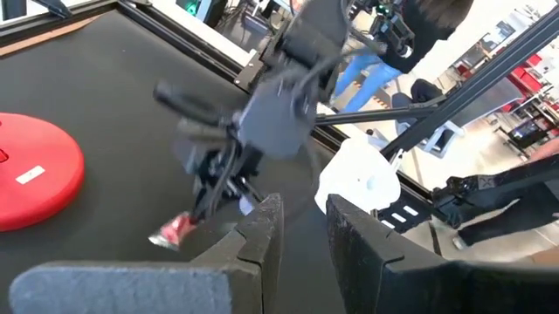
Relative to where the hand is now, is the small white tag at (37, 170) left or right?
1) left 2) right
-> 1)
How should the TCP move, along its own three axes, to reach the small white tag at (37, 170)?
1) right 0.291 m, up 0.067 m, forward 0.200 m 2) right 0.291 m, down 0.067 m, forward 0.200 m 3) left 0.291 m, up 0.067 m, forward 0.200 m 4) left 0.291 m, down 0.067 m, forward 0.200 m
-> 4)
